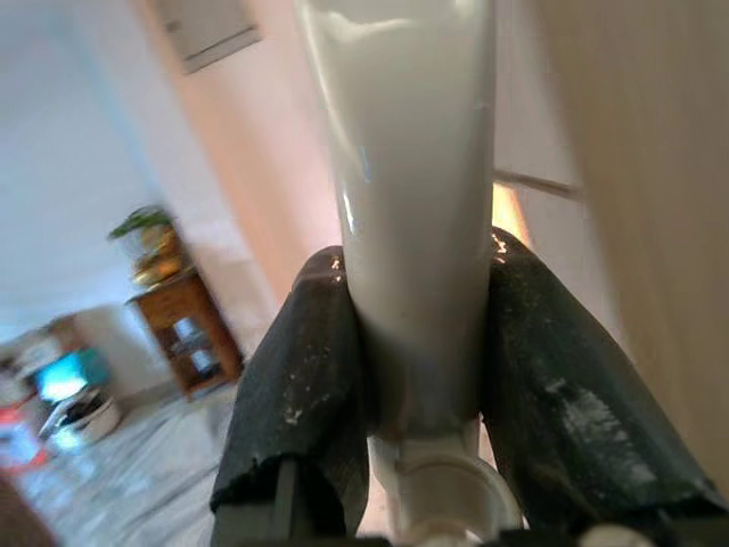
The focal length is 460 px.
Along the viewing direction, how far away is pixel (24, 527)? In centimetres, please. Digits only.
86.3
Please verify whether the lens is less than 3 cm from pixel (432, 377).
No.
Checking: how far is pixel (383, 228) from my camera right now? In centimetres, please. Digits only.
6.2
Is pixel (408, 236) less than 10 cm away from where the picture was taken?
Yes.
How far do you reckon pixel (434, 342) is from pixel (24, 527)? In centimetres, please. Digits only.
112.6
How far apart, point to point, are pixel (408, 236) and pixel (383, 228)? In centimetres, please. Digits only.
0.4
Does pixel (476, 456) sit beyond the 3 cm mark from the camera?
Yes.
